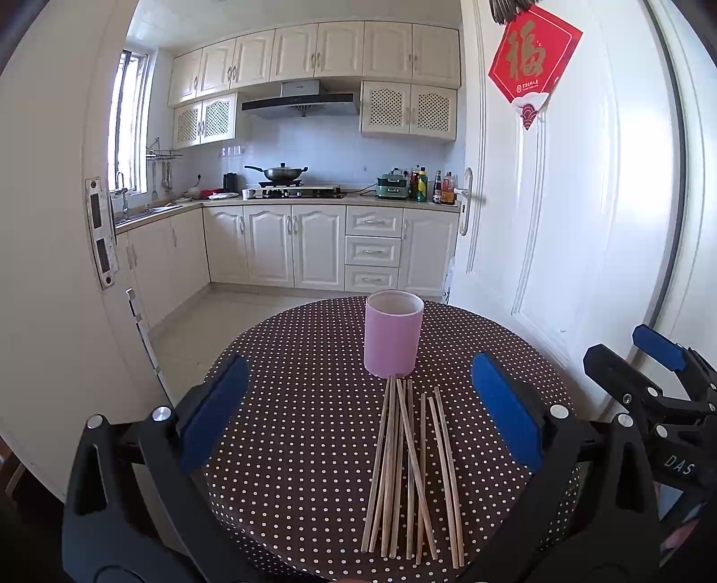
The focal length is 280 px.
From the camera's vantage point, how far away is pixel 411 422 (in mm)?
293

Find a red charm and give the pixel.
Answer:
(533, 54)

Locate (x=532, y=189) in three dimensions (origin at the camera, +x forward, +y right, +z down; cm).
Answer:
(54.2, 39.9, -21.0)

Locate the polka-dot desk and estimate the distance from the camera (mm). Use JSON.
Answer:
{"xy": [291, 381], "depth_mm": 372}

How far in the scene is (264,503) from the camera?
0.636ft

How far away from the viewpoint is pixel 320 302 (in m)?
0.61

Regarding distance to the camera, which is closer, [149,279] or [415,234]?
[149,279]

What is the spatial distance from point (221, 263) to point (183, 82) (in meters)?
1.74

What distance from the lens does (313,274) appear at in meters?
2.07

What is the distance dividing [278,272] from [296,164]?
954 mm

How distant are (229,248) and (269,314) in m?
0.65

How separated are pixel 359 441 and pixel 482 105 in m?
0.95

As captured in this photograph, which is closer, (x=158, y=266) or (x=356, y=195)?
(x=158, y=266)

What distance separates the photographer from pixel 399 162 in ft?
7.13

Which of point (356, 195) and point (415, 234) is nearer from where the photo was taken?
point (415, 234)

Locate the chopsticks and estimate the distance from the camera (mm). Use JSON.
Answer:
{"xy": [410, 471], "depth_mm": 224}

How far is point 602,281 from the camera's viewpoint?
0.35 meters

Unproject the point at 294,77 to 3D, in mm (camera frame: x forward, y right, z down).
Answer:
(1652, -511, -1504)

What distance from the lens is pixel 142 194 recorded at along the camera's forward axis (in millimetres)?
1724

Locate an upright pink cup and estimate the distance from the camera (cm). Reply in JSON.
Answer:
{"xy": [393, 334], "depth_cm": 34.6}

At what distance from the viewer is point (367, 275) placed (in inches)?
80.31
